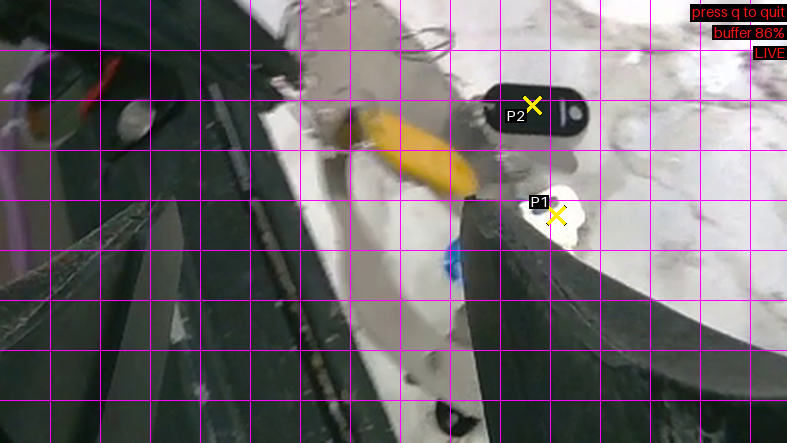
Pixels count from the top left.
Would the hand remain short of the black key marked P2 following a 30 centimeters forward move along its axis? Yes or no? no
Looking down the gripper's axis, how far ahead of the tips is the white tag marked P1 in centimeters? 9.9 centimeters
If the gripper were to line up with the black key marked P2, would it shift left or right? right
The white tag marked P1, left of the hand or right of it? right
